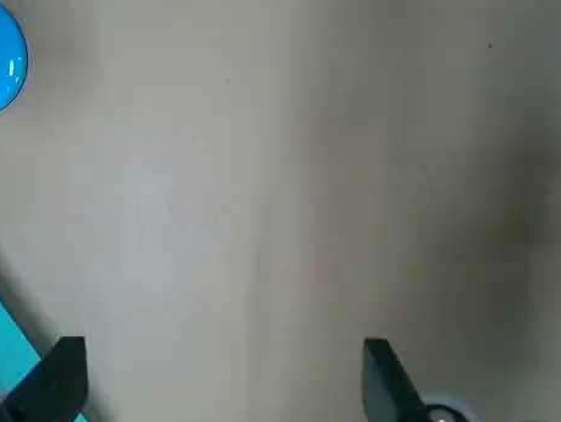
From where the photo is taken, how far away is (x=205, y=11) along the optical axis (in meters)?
0.515

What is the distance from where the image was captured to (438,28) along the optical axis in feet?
1.750

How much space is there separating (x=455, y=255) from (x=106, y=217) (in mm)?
428

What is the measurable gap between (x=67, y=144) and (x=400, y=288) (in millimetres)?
439

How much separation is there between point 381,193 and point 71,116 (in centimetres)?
37.7

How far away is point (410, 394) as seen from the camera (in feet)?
0.366

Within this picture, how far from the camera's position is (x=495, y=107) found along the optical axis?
1.827 feet

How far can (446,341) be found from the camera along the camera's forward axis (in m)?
0.624

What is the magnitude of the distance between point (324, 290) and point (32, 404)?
1.666 ft

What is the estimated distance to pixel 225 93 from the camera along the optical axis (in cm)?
53.7

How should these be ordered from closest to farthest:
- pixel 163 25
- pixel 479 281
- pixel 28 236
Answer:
pixel 163 25
pixel 28 236
pixel 479 281

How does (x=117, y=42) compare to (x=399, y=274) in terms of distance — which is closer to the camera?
(x=117, y=42)

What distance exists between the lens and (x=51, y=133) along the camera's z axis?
538mm

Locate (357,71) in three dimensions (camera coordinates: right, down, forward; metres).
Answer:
(0.087, -0.159, 0.540)

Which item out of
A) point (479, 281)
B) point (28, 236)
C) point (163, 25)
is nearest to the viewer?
point (163, 25)

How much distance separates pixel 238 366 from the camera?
618 millimetres

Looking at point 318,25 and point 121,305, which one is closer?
point 318,25

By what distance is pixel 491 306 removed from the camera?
2.020 feet

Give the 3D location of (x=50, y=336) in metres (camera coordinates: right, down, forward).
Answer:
(-0.295, 0.162, 0.597)

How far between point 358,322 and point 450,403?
0.171 m

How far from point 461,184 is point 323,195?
0.542ft

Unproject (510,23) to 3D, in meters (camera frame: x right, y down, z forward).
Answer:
(0.258, -0.210, 0.536)
